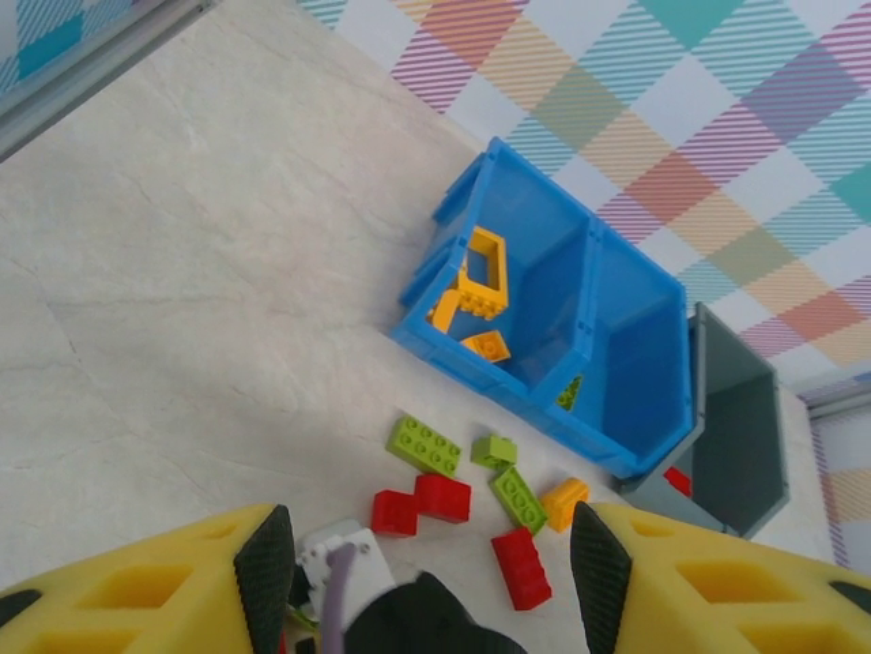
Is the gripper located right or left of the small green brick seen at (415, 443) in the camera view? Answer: Right
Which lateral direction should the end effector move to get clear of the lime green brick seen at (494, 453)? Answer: Left
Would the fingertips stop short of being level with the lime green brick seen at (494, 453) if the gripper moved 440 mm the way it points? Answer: Nope
